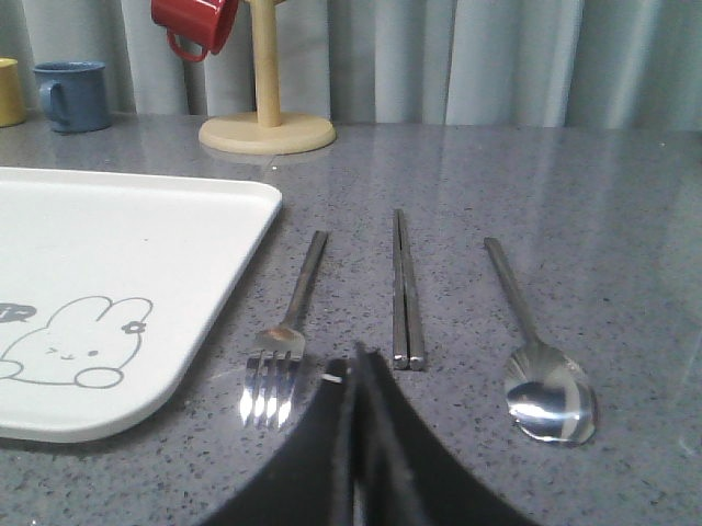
Based on this photo, what's the distance between the spoon seen at x=538, y=355 and the fork seen at x=287, y=334, in centimeters? No need to be exact.
Answer: 12 cm
What's the distance between the point at x=25, y=435 and the tray seen at x=166, y=252, in centimeters? No need to be exact.
Answer: 16 cm
So how far away from us is the tray seen at x=166, y=252 in this picture, in centimeters? No need to be exact.
Answer: 35 cm
How far away from the viewer does the fork seen at x=287, y=334 sit, in centimeters? No need to be exact.
Answer: 25 cm
Is the camera more than 50 cm away from the point at x=195, y=255? (Y/N)
Answer: N
